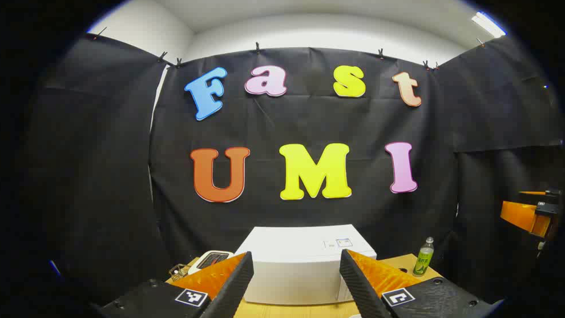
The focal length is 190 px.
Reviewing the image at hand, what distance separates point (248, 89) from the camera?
2.811ft

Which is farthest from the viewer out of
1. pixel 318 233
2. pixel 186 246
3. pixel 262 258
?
pixel 186 246

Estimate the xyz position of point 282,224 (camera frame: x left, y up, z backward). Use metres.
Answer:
(0.006, -0.336, -0.769)

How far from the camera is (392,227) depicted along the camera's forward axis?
71.3 cm

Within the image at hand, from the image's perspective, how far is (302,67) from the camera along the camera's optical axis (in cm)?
85.6

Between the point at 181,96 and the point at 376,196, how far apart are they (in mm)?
1169

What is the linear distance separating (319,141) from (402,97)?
57.9 cm

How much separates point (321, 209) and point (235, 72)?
36.18 inches

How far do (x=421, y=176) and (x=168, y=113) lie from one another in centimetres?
138.2

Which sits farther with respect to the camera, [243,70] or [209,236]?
[243,70]

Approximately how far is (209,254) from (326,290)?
412 mm

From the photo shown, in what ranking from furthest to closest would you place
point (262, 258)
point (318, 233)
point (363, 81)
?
point (363, 81)
point (318, 233)
point (262, 258)

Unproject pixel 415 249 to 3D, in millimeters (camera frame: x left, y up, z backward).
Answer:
(-729, -555, -676)

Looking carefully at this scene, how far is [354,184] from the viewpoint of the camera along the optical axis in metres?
0.775

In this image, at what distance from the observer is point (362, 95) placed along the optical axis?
2.692ft

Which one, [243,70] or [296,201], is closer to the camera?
[296,201]

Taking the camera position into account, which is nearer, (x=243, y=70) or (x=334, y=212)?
(x=334, y=212)

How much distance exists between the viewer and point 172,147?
0.781m

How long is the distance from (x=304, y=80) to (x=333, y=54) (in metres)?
0.288

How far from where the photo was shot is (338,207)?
2.513ft

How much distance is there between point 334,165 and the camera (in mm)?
798

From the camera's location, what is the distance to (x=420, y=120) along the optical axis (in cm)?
76.7

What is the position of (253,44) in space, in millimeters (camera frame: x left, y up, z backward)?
(197, 797, -886)
